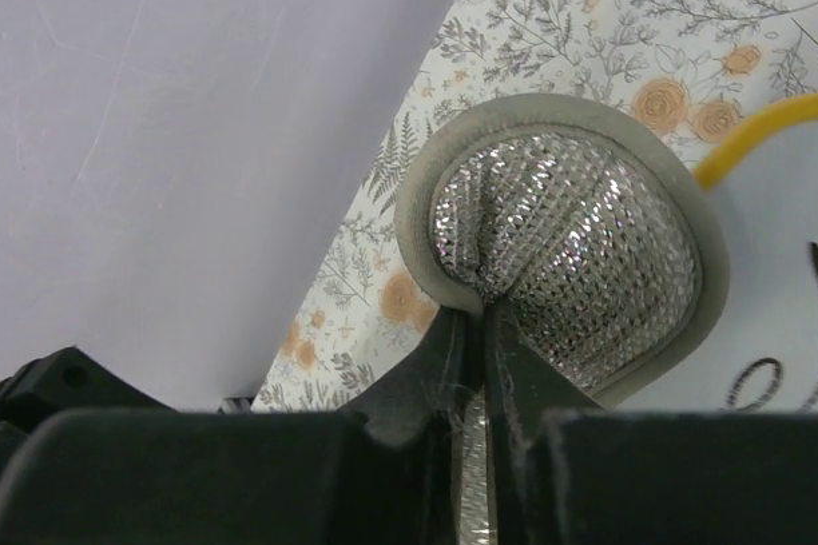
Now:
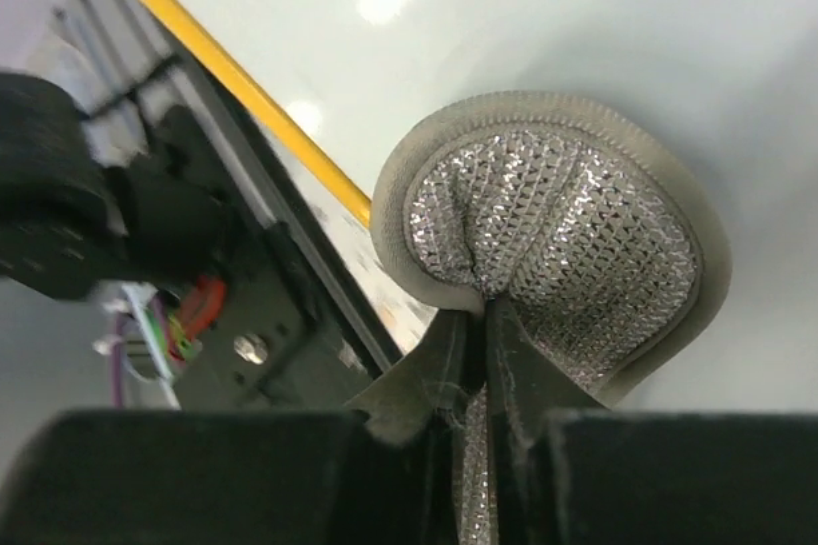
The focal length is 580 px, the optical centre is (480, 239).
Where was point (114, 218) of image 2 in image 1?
out of view
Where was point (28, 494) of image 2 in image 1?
on the gripper
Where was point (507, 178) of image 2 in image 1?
moved
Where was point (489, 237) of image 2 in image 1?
moved
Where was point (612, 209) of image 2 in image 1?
moved
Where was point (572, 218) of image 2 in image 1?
moved
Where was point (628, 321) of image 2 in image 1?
moved
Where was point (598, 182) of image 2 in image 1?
moved
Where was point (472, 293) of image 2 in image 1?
moved
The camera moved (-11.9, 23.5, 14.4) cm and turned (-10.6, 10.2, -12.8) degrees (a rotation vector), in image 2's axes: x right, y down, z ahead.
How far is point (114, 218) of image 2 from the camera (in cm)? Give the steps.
Match in image 1: out of view, so can't triangulate
Depth ≈ 25.4 cm
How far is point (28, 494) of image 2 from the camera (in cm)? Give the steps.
Match in image 1: it moves with the camera, so can't triangulate
Depth ≈ 3.1 cm
